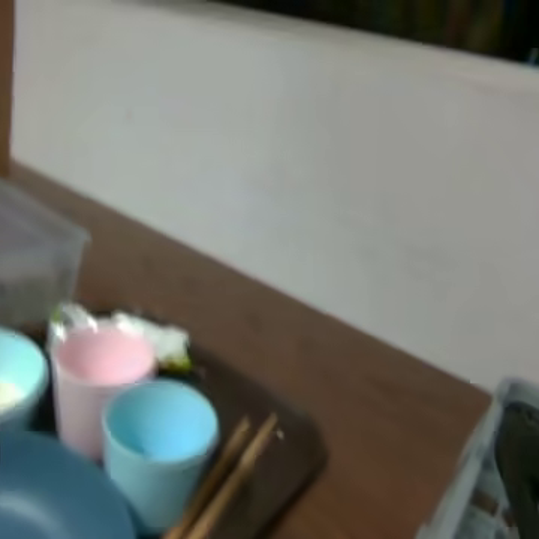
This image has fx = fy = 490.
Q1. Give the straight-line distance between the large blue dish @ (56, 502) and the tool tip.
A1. 288 millimetres

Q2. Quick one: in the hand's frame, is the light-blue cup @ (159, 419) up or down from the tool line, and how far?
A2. down 182 millimetres

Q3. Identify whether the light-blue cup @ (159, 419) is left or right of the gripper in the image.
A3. left

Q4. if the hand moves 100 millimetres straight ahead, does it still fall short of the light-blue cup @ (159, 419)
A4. yes

